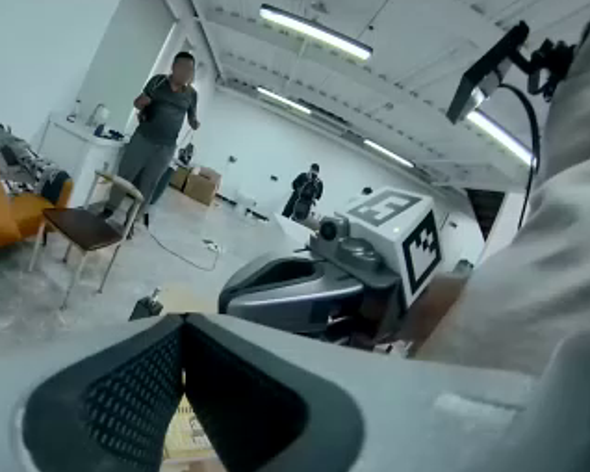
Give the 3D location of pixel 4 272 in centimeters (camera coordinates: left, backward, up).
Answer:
(147.0, -96.9, -28.2)

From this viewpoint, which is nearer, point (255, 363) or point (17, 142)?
point (255, 363)

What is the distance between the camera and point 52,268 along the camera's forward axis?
1296 millimetres

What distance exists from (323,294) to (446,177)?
6.11m

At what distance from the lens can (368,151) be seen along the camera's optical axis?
520.8cm

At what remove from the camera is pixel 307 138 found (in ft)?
15.94

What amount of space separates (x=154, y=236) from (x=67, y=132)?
4.489 ft

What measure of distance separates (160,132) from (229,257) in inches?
73.49

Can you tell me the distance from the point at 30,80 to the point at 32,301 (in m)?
1.50

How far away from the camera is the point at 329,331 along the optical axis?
0.23 meters

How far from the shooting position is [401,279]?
225 mm

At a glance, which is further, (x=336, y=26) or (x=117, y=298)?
(x=336, y=26)

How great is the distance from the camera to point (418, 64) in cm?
301.3

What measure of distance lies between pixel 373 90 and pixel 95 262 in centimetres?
407.6

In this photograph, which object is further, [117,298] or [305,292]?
[117,298]

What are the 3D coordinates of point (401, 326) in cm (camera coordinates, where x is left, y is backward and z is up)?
(-9.7, -26.5, -8.1)

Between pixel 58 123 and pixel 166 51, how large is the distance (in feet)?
7.44

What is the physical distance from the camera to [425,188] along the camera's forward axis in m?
5.65

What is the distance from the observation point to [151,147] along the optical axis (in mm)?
1953

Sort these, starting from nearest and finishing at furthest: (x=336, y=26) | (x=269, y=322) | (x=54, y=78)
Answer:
(x=269, y=322) < (x=54, y=78) < (x=336, y=26)

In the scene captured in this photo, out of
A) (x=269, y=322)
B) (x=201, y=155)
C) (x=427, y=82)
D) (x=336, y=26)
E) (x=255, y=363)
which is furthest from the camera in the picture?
(x=201, y=155)

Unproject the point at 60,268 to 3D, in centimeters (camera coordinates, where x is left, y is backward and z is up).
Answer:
(140.4, -134.1, -27.2)

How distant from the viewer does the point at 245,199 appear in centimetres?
477.2
